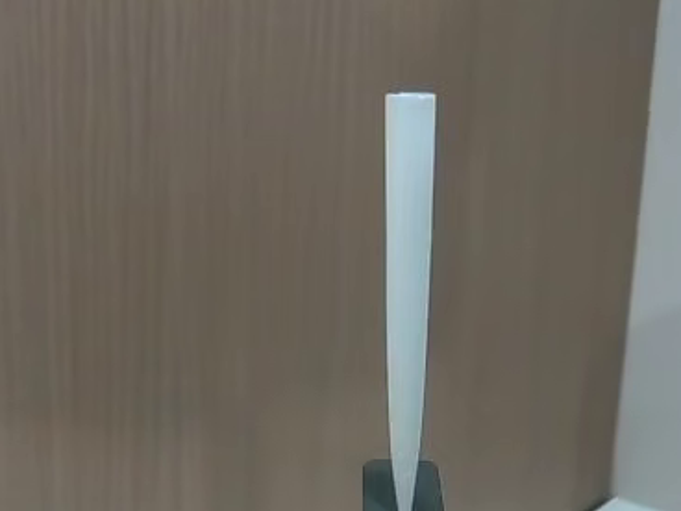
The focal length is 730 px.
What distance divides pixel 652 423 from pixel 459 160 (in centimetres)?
40.8

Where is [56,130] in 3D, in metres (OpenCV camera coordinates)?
(-0.098, -0.043, 0.261)

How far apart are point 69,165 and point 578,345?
0.462m

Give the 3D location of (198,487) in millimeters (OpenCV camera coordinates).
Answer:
(-64, 104, 323)

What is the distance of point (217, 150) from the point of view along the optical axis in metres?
0.308

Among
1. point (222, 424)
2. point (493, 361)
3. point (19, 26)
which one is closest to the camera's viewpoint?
point (19, 26)

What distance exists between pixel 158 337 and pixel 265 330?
0.186 feet

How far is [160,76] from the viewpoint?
28.6 cm

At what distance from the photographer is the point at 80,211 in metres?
0.269

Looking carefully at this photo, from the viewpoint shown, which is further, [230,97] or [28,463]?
[230,97]

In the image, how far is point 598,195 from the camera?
0.589 meters

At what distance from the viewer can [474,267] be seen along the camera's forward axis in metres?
0.465

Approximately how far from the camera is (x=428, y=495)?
14.5 centimetres

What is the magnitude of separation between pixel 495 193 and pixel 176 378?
0.826ft

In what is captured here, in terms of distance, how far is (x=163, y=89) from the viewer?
288 mm

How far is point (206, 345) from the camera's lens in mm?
315

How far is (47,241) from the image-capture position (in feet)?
0.859

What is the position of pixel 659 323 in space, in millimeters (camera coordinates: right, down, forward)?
(303, 64, 675)

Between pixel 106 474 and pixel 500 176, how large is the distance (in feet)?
0.987

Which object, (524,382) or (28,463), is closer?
(28,463)

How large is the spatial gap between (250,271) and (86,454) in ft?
0.337

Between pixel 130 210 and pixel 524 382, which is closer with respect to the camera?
pixel 130 210

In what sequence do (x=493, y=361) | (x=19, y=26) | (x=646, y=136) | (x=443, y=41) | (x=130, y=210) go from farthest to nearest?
1. (x=646, y=136)
2. (x=493, y=361)
3. (x=443, y=41)
4. (x=130, y=210)
5. (x=19, y=26)
